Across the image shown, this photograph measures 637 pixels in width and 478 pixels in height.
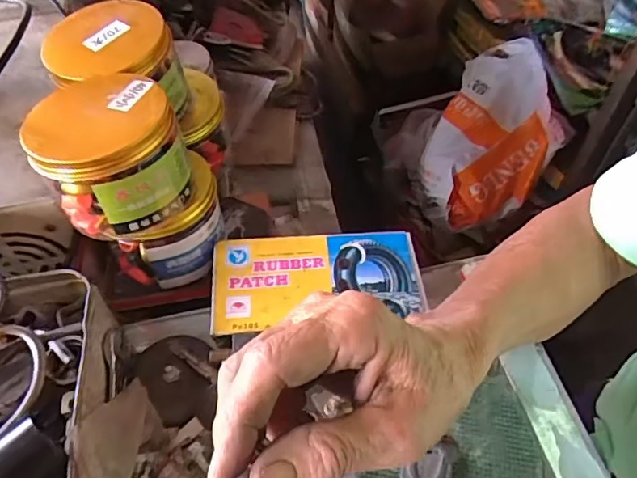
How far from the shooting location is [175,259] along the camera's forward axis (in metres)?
0.357

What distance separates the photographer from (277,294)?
34.8cm

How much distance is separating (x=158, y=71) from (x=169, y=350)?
0.622ft

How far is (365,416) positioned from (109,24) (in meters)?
0.303

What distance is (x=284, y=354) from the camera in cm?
18.8

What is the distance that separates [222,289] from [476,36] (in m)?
1.389

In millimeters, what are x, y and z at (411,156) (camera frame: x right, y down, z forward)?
(221, -197, 1271)

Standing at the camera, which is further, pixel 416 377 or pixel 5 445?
pixel 5 445

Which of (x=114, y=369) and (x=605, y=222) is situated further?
(x=605, y=222)

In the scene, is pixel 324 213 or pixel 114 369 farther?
pixel 324 213

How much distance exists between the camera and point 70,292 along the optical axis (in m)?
0.336

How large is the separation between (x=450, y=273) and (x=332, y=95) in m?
1.231

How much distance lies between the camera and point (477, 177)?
1096 mm

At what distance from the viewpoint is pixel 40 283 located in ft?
1.052

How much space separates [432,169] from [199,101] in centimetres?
78.2

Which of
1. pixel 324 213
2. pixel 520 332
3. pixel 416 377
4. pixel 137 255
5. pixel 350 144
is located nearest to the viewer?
pixel 416 377

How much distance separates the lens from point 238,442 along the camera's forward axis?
181 millimetres

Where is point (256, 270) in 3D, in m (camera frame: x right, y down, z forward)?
(-0.042, 0.021, 0.360)

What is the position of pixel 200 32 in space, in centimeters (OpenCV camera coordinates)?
(-15.7, -27.5, 70.2)

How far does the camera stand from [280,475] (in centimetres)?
18.5

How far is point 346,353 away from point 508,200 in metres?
1.006

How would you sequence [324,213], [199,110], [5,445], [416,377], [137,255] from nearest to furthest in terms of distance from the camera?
[416,377] → [5,445] → [137,255] → [199,110] → [324,213]

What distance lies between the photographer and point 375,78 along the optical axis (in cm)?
155.4
